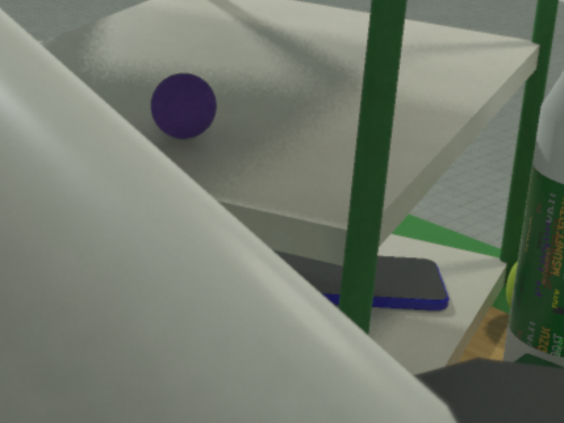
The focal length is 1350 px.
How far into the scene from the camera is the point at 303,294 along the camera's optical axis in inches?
9.88

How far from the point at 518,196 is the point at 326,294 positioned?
17.7 centimetres

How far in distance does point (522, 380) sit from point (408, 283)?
692mm

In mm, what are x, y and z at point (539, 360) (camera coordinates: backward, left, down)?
(-826, -158, 91)

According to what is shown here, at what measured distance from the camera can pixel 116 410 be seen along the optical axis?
0.751 feet

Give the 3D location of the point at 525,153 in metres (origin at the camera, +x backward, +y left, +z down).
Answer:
(-0.984, -0.178, -0.043)

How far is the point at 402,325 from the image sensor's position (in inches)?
35.65

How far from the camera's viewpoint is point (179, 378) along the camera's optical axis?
0.228 m

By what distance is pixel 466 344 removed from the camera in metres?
0.916

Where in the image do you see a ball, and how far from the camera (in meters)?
[183,105], 0.676 meters

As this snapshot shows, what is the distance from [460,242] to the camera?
43.13 inches

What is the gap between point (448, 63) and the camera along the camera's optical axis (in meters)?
0.884

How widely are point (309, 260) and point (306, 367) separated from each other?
739 millimetres

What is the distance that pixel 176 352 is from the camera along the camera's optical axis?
23.1 cm
